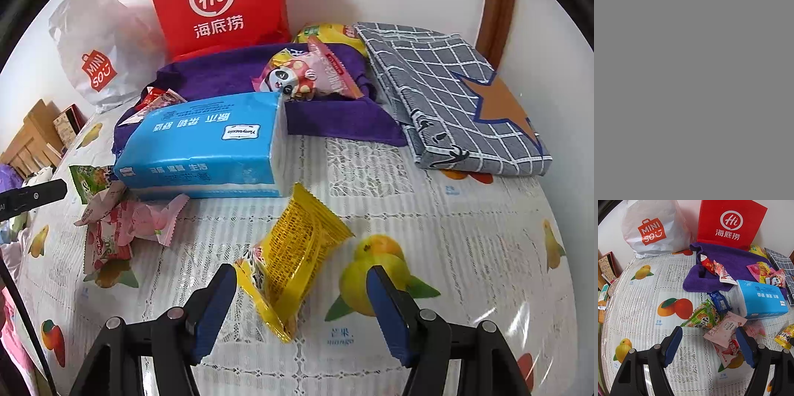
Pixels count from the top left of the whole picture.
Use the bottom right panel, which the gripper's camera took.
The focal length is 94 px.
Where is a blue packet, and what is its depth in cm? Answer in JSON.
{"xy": [719, 301], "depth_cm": 20.0}
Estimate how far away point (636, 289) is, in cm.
20.5
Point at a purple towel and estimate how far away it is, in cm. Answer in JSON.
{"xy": [733, 261], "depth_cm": 32.8}
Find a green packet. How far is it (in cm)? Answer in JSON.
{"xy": [703, 317], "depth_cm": 15.6}
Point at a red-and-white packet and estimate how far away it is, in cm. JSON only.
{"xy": [729, 350], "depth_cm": 15.9}
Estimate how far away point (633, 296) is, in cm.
19.3
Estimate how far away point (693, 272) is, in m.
0.216
